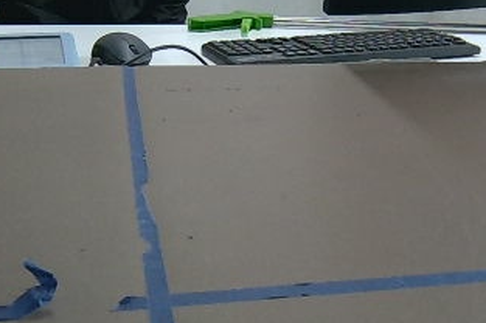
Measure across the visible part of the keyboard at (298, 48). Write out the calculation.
Actual span ≈ 44.5 cm
Edge pixels: (204, 53), (466, 41)
Apparent span = √((466 - 204)² + (53 - 41)²) = 262 px
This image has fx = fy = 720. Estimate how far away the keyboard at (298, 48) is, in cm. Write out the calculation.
Distance from the camera = focal length · actual span / apparent span = 720 · 44.5 / 262 = 122.3 cm
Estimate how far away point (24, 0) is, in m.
1.75
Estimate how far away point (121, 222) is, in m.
0.38
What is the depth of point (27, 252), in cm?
35.3
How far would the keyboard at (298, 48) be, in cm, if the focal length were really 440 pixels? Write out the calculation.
Distance from the camera = focal length · actual span / apparent span = 440 · 44.5 / 262 = 74.7 cm
